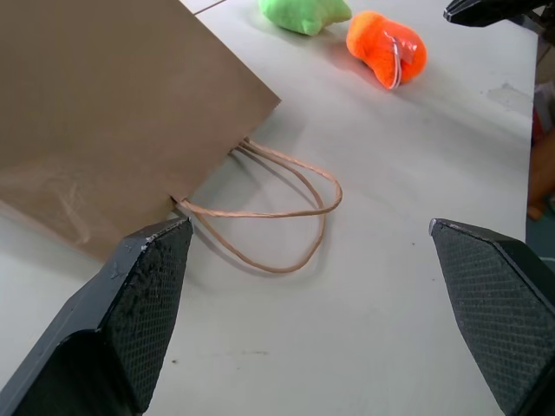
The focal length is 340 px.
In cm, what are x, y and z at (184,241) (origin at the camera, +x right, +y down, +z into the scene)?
(-2.6, 0.9, 9.5)

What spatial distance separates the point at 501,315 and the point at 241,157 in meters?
0.212

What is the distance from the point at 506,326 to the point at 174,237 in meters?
0.077

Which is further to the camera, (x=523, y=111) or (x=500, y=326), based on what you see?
(x=523, y=111)

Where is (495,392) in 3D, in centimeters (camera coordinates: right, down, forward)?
(4.6, 3.9, 7.2)

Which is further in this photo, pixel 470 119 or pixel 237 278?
pixel 470 119

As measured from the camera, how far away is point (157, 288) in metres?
0.075

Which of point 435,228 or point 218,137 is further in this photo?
point 218,137

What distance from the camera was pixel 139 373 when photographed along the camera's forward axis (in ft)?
0.217

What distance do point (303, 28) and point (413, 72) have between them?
0.130 meters

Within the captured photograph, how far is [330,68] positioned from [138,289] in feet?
1.182

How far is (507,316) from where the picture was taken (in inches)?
2.69

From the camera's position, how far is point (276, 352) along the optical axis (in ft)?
0.589

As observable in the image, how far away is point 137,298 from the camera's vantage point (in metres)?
0.066

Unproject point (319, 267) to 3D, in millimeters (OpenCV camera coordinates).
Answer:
(27, 38, 218)

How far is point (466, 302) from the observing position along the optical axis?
83 millimetres

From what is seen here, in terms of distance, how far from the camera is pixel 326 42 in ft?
1.318

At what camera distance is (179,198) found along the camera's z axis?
215mm

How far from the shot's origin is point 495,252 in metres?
0.073

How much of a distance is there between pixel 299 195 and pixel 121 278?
7.55 inches

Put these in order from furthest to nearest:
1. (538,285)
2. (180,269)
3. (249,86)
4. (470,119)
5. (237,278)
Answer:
(470,119) → (249,86) → (237,278) → (180,269) → (538,285)

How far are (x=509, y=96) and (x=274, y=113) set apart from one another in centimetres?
33.9

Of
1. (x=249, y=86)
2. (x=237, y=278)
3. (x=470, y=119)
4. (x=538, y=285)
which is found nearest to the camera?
(x=538, y=285)
